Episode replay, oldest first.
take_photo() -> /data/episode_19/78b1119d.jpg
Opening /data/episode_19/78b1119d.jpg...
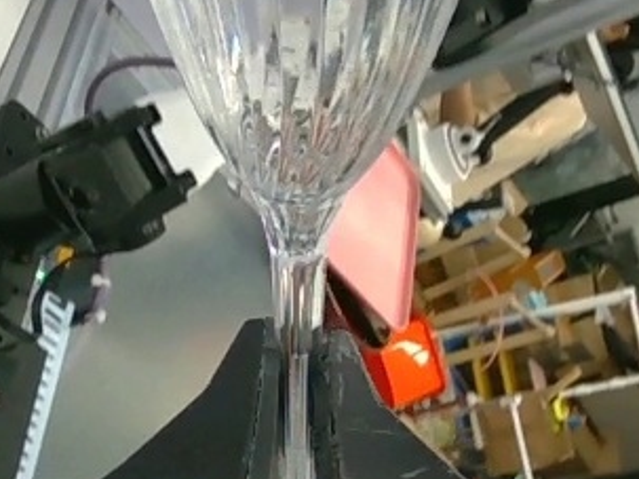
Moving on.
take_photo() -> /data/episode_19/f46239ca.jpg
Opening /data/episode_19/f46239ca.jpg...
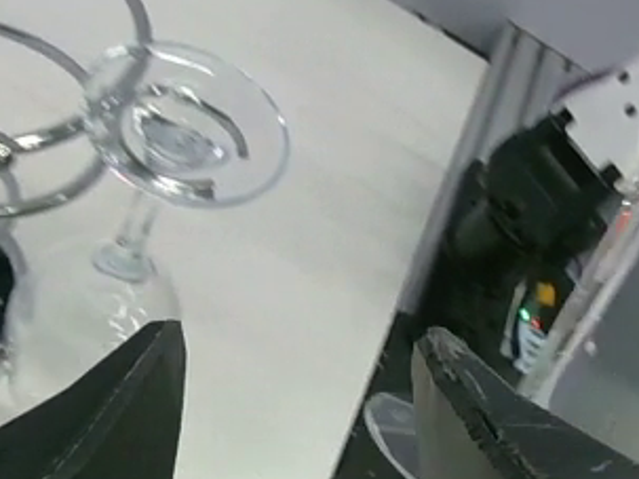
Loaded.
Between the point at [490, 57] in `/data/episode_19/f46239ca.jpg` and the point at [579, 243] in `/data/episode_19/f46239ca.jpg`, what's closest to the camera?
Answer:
The point at [579, 243] in `/data/episode_19/f46239ca.jpg`
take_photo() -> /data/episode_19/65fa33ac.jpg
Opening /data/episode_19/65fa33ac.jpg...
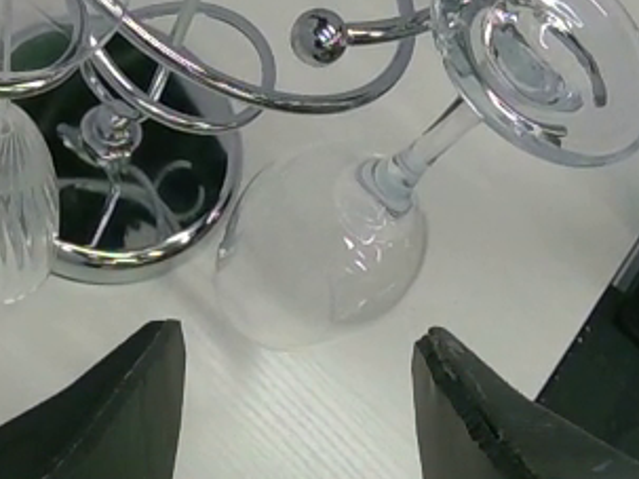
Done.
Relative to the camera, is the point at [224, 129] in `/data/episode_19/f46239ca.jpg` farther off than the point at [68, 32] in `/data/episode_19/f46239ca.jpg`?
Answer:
No
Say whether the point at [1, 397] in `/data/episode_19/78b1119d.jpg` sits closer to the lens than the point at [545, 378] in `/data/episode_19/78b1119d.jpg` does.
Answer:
Yes
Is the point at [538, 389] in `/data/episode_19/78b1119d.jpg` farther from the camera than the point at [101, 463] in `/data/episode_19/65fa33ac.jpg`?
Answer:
Yes
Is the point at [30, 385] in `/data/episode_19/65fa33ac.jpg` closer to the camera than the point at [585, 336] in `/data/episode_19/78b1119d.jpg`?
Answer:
Yes
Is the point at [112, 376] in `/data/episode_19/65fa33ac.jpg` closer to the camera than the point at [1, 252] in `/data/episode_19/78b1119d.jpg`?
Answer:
Yes
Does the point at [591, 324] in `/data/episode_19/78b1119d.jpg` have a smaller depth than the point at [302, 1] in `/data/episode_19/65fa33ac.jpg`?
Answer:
No
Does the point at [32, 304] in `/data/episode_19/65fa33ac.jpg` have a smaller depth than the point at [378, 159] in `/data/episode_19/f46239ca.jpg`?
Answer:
Yes
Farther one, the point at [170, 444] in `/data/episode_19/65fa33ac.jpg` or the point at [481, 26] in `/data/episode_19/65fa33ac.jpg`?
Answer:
The point at [481, 26] in `/data/episode_19/65fa33ac.jpg`
